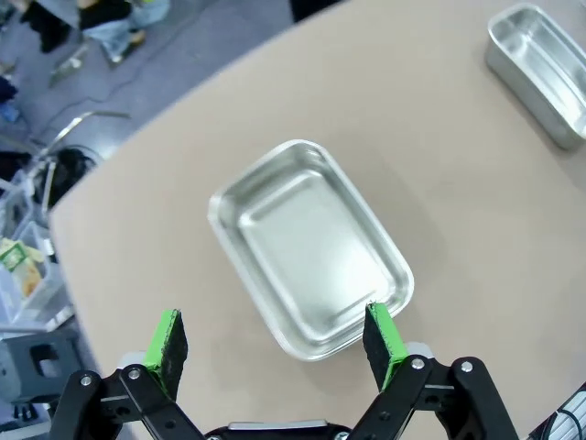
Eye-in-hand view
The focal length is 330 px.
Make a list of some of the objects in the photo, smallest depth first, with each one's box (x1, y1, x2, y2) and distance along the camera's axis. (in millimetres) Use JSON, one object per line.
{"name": "silver metal tray", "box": [209, 140, 414, 360], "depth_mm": 347}
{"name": "clear plastic bin", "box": [0, 222, 64, 324], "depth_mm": 1454}
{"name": "clear plastic bin", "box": [0, 170, 34, 239], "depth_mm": 1530}

